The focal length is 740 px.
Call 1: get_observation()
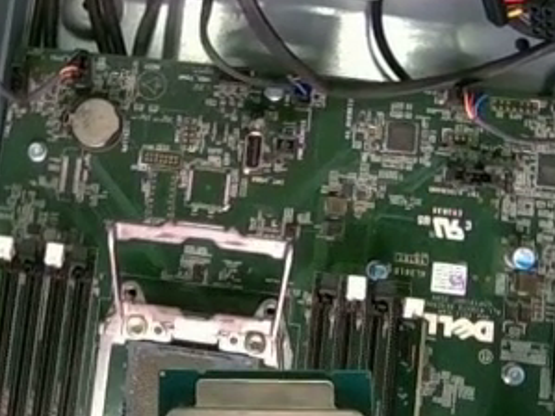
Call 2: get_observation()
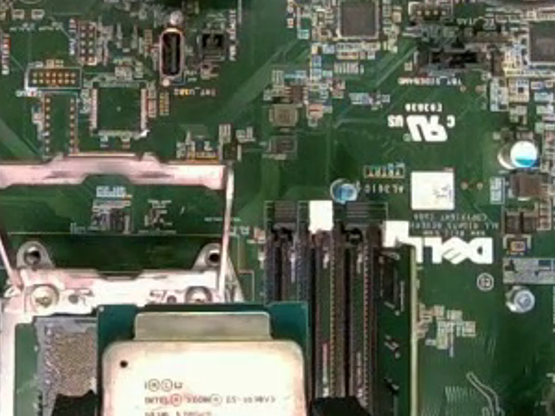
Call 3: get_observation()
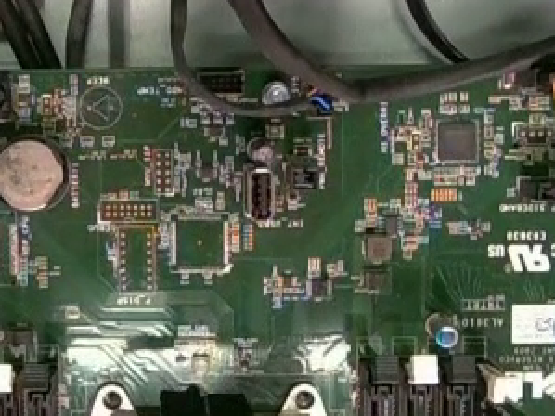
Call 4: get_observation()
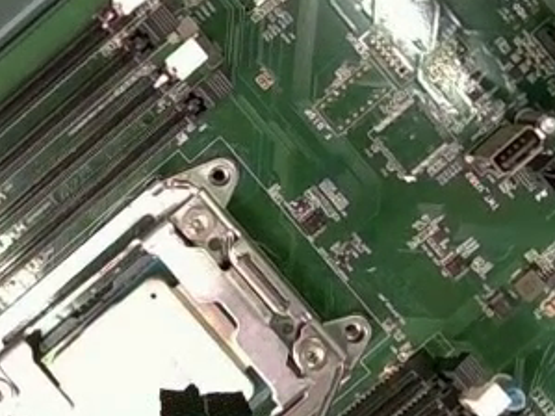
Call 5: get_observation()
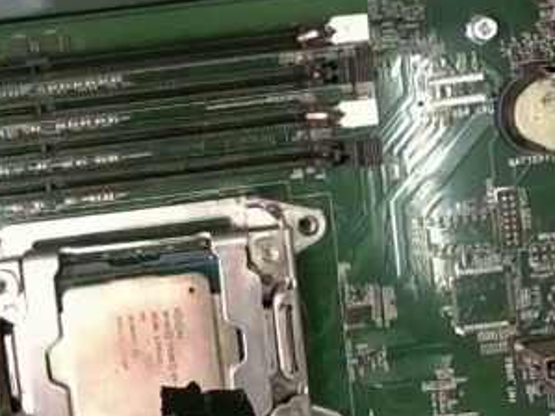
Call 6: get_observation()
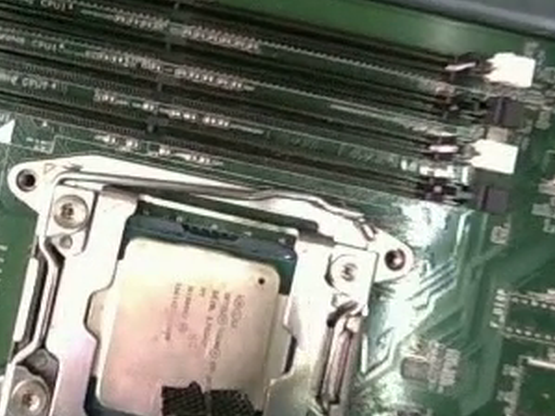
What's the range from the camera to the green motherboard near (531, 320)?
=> 0.202 metres.
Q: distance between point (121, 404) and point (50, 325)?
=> 0.025 metres.
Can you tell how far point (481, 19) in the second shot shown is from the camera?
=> 0.235 metres.
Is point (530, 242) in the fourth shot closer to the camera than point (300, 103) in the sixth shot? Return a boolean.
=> False
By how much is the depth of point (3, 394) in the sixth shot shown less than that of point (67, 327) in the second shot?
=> 0.042 metres.
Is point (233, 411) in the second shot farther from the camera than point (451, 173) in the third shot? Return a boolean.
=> False
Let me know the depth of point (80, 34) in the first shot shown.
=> 0.290 metres.
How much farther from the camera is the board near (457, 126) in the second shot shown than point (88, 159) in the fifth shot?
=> 0.046 metres.
